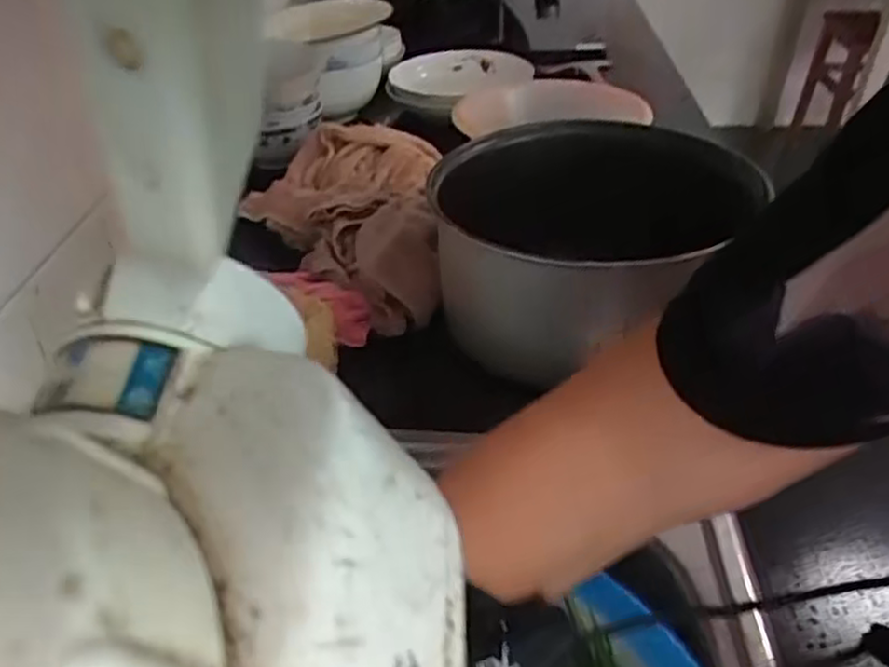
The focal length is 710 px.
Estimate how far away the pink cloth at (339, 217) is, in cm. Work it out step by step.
Endpoints: (376, 124), (377, 334)
True size ≈ 17.9 cm
Apparent size = √((377 - 376)² + (334 - 124)²) = 210 px
Distance = focal length × true size / apparent size = 710 × 17.9 / 210 = 60.5 cm
